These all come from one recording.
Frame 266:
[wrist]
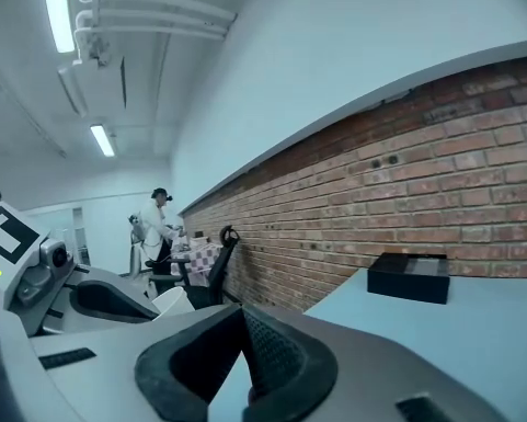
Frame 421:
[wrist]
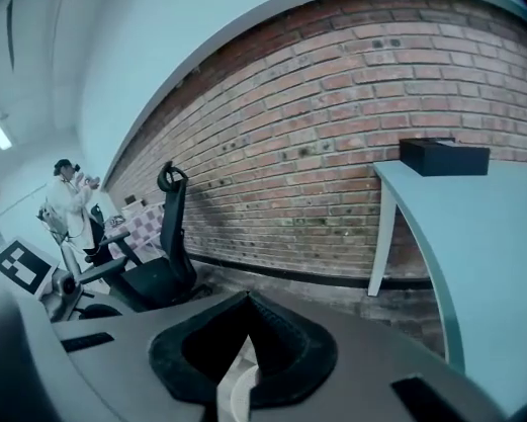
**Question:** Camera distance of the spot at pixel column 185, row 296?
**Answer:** Approx. 3.2ft.

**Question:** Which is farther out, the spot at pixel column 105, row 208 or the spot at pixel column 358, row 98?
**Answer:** The spot at pixel column 105, row 208.

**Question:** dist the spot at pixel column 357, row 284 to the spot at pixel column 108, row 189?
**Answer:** Approx. 13.4ft.

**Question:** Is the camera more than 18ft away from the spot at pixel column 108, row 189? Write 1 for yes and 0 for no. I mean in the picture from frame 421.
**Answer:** 0

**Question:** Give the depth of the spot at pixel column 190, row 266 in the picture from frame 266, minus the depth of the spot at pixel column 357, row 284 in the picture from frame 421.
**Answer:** 2.8ft.

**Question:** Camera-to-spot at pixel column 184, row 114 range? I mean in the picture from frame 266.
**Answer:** Approx. 7.8ft.

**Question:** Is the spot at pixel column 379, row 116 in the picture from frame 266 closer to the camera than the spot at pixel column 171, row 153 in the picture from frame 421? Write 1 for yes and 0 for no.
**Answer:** 1

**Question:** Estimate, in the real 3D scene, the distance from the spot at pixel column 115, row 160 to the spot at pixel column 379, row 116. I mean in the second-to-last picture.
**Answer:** Approx. 16.9ft.

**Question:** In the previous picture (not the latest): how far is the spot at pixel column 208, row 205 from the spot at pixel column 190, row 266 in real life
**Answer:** Approx. 3.0ft.

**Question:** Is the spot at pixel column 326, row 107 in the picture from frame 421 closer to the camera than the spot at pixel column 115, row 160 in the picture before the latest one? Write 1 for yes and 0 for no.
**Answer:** 1

